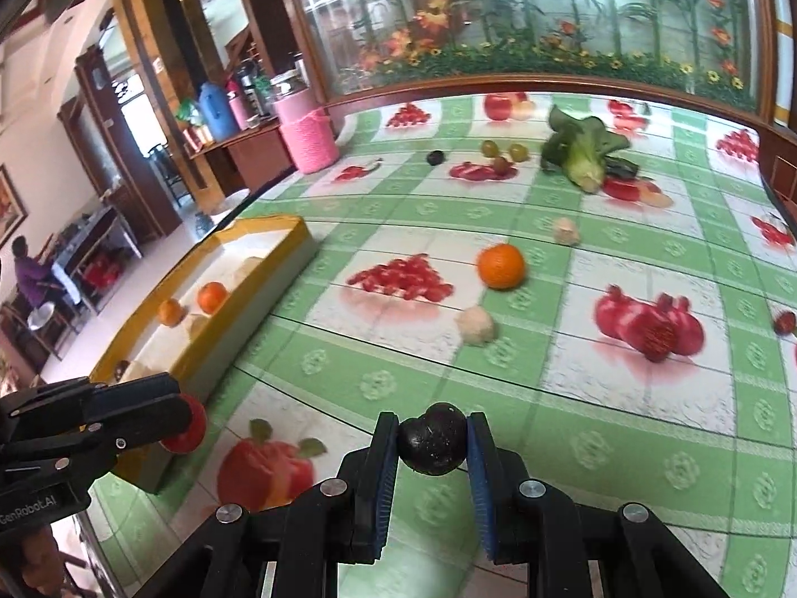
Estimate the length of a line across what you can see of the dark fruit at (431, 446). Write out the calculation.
Physical size ≈ 2.5 cm
Opposite edges: (431, 405), (431, 475)
Size in the image = 475 - 405 = 70 px
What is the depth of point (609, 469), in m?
0.155
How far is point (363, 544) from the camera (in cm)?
6.4
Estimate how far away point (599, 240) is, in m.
0.270
